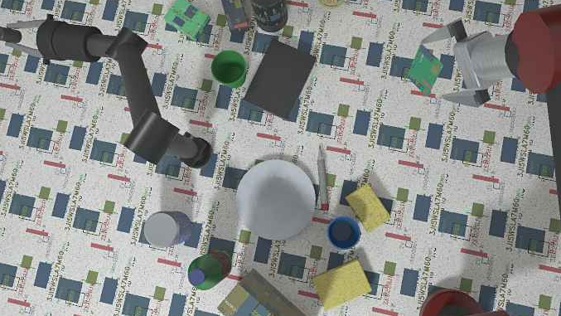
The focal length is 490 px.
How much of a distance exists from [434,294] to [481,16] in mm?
622

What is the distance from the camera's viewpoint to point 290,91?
3.569 ft

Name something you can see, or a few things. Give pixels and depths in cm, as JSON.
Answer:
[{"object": "plate", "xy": [275, 199], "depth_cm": 108.4}, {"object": "can", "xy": [167, 228], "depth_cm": 98.7}, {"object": "cup", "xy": [343, 232], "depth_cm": 106.7}]

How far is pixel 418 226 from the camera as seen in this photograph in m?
1.062

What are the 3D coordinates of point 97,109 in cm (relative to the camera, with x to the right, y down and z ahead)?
(-43.3, -11.6, 113.9)

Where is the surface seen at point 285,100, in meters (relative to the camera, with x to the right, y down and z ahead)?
(0.011, -0.128, 1.086)

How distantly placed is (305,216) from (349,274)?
15.2cm

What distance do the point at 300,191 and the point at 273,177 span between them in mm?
67

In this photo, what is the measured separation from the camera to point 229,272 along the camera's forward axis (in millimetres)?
1067

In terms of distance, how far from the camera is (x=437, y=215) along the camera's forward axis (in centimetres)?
106.1

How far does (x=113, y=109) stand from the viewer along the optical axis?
113.6cm

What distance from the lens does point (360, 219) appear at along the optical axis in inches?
40.85

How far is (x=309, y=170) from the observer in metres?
1.090

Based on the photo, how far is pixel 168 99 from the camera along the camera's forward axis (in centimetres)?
112.9
